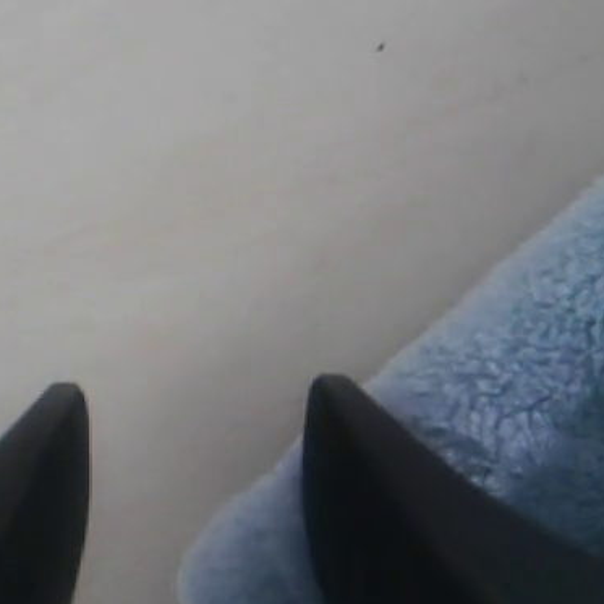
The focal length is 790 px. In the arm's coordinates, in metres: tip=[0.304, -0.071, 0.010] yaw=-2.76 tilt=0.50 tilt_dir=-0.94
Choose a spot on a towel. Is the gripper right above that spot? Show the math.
Towel: pixel (564, 386)
Spot straight below the gripper: (221, 458)
Gap right in the picture ≈ 0.051 m
Gap up in the picture ≈ 0.013 m
Picture right, in the arm's axes = (cos(yaw), sin(yaw)) = (cos(-2.76), sin(-2.76)) = (-0.928, -0.372)
Picture up, in the arm's axes = (-sin(yaw), cos(yaw)) = (0.372, -0.928)
Move = gap right · picture right + gap up · picture up = 0.051 · (-0.928, -0.372) + 0.013 · (0.372, -0.928) = (-0.042, -0.031) m
New position = tip + move = (0.304, -0.071) + (-0.042, -0.031) = (0.262, -0.102) m
Distance to move = √((-0.042)² + (-0.031)²) = 0.052 m
Lined up (within 0.02 m)? 0.052 ≥ 0.02, so no
